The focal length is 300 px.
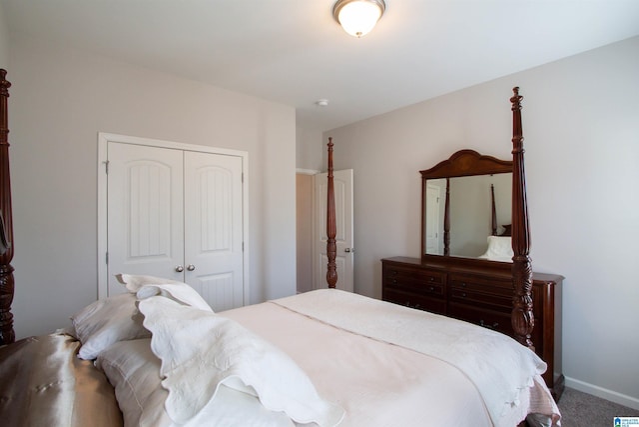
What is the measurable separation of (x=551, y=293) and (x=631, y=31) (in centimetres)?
196

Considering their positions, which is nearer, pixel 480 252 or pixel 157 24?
pixel 157 24

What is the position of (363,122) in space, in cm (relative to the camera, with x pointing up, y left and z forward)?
(124, -60, 412)

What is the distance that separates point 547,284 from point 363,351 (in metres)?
1.74

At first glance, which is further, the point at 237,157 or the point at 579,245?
the point at 237,157

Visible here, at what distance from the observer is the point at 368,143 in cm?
405

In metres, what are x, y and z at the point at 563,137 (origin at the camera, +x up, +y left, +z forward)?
(0.63, -2.04, 2.53)

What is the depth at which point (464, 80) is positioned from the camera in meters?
2.92

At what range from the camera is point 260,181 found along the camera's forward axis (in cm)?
338

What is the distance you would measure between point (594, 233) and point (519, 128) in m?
1.41

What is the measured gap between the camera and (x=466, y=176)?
3109 millimetres

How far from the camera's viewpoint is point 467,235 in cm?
309

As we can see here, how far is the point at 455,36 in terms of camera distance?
2.19 m

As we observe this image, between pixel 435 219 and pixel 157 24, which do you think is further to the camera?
pixel 435 219

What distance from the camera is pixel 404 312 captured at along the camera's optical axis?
1.91m

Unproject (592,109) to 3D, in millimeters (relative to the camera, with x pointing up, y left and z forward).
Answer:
(819, -2155, 2387)

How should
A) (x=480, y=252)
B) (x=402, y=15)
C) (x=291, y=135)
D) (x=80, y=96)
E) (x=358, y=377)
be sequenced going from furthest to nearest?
(x=291, y=135) > (x=480, y=252) > (x=80, y=96) > (x=402, y=15) > (x=358, y=377)

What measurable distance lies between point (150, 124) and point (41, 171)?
0.86 metres

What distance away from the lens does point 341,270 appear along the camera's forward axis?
13.7ft

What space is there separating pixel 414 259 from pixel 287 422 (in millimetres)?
2885

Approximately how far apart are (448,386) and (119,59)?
320cm

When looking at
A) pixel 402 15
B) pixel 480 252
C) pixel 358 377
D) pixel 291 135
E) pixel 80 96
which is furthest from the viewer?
pixel 291 135

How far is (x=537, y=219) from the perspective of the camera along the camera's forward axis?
2.66 metres
